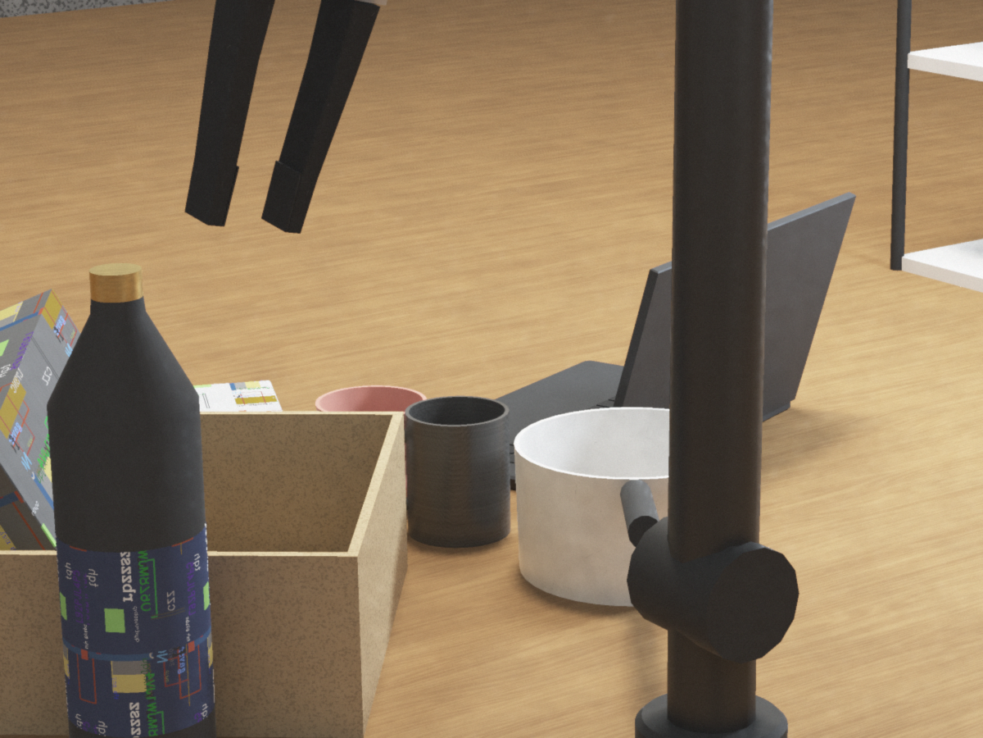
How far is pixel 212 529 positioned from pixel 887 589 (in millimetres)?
491

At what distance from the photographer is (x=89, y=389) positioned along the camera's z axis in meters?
1.43

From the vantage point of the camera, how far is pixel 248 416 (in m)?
1.82

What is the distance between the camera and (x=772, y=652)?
1.69 meters

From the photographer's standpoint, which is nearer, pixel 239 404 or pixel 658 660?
pixel 658 660

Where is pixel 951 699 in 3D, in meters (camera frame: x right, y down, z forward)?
(0.294, 0.210, 1.606)

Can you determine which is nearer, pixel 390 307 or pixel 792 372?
pixel 792 372

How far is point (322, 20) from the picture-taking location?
1246 mm

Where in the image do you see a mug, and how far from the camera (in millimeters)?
[458, 471], 1873 millimeters

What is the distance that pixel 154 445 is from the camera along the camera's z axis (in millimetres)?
1431

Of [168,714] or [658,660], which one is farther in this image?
[658,660]

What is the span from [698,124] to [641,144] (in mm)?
2018

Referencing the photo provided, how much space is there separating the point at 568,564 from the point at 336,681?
27.4 centimetres

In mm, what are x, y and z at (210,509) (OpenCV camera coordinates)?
(-206, 103, 1841)

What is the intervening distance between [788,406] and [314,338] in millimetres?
510

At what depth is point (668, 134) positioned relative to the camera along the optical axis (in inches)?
136.16

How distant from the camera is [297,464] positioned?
71.93 inches

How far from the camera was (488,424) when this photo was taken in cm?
187.2
